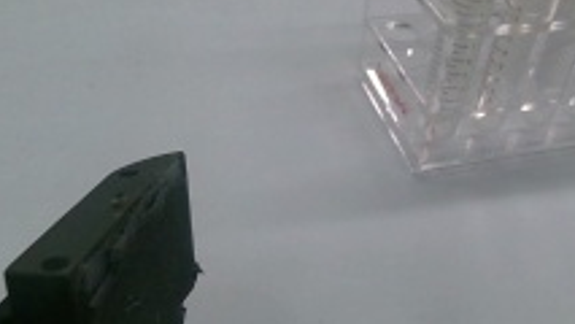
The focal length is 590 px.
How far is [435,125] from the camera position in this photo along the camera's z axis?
0.776ft

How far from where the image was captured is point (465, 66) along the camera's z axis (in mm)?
218

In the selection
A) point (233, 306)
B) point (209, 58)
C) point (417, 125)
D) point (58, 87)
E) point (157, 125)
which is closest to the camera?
point (233, 306)

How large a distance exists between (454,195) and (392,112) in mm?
57

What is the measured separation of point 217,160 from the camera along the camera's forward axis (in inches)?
9.96

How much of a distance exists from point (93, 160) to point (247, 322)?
0.104 metres

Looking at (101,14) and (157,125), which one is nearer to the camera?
(157,125)

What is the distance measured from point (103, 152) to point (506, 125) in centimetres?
17.2

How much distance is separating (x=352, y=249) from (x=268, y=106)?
3.70 inches

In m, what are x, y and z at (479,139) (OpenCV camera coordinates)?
(0.084, -0.010, 0.248)

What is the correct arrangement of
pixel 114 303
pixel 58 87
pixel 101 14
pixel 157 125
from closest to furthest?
pixel 114 303, pixel 157 125, pixel 58 87, pixel 101 14

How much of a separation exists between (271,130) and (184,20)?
110 millimetres

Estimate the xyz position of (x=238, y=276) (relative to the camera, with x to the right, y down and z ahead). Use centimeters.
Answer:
(-1.6, 4.0, 20.7)

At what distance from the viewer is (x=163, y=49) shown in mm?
318

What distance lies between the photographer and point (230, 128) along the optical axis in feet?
0.886

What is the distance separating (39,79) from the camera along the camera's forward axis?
29.6 cm

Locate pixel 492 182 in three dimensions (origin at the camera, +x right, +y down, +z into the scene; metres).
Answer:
(0.089, 0.009, 0.246)

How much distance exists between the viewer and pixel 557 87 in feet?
0.775

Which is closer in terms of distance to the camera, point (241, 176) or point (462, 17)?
point (462, 17)

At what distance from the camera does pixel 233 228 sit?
224mm

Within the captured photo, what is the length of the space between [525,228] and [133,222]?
0.620 feet

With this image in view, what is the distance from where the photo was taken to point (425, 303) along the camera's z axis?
0.652 feet
